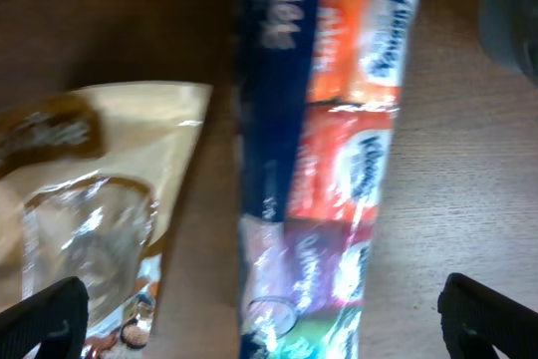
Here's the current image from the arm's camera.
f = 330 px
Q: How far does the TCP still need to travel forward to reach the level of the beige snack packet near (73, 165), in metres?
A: 0.057 m
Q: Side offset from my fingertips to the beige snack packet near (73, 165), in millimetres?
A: left: 88 mm
